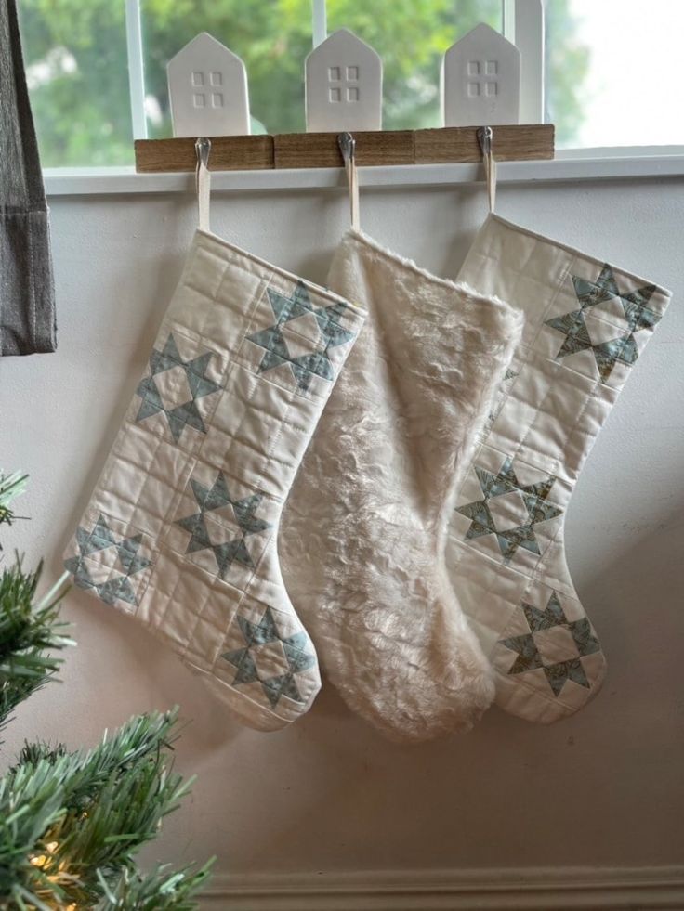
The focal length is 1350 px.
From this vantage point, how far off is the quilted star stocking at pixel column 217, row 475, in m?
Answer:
approx. 1.226 metres
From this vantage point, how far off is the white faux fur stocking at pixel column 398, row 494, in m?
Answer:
approx. 1.231 metres
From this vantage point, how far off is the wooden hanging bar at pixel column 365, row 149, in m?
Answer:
approx. 1.252 metres
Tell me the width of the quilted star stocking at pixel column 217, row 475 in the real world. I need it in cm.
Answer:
approx. 16.7 centimetres
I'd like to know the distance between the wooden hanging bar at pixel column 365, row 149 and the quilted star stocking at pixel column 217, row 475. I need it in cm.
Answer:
approx. 33.3 centimetres
